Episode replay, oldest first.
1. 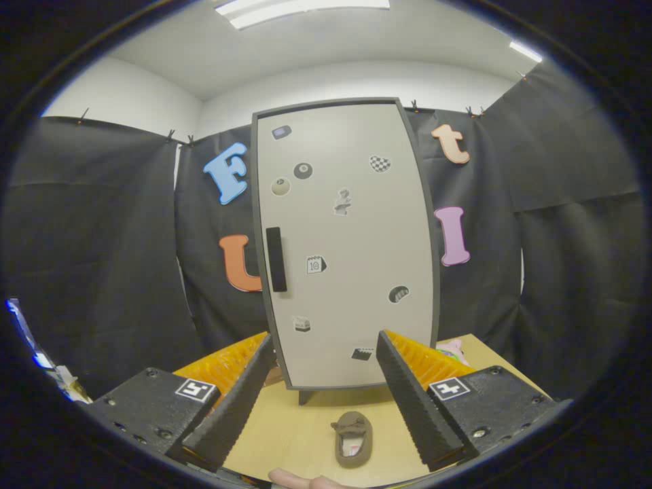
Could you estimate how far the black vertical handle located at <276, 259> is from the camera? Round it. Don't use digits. Thirty-nine centimetres.
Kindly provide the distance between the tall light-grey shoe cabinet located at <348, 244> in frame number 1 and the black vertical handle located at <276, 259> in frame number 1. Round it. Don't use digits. Thirteen centimetres.
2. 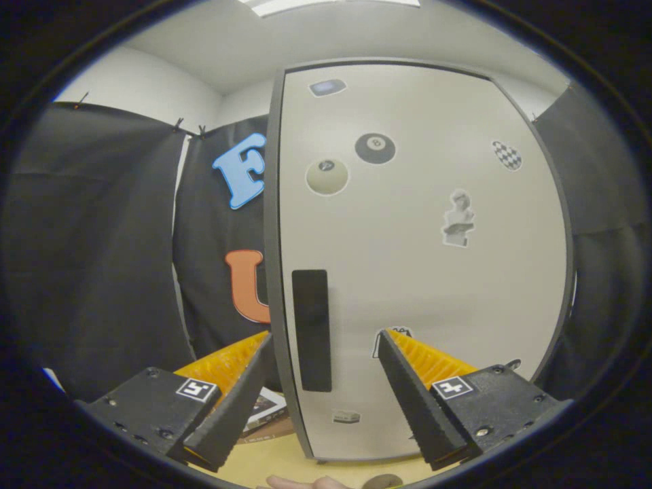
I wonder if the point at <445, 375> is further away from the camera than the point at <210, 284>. No.
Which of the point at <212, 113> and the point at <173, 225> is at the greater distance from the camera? The point at <212, 113>.
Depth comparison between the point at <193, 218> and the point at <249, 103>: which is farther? The point at <249, 103>.
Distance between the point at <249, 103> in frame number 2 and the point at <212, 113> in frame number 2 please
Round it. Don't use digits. Thirty-three centimetres.
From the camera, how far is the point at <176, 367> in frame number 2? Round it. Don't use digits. Sixty-eight centimetres.
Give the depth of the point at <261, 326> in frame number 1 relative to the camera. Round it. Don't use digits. Ninety-four centimetres.
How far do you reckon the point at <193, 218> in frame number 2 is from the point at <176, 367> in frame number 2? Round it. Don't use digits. Eighty-three centimetres.
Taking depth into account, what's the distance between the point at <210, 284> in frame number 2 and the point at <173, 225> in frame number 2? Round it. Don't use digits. Thirty-nine centimetres.
